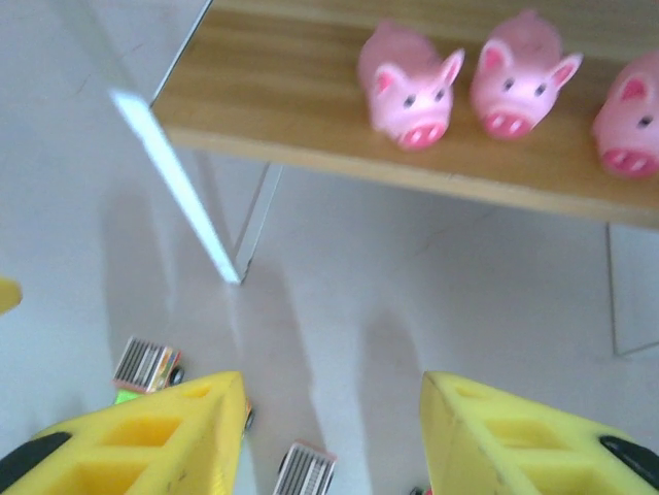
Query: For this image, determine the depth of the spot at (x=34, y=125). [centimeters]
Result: That's 38 centimeters.
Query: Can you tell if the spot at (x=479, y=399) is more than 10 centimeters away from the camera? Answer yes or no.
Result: no
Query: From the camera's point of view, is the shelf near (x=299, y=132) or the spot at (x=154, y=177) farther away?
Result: It's the spot at (x=154, y=177).
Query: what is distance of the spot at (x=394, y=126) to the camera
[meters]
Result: 0.15 meters or so.
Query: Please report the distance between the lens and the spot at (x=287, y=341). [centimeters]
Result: That's 29 centimeters.
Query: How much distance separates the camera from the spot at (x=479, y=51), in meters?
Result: Around 0.18 meters.
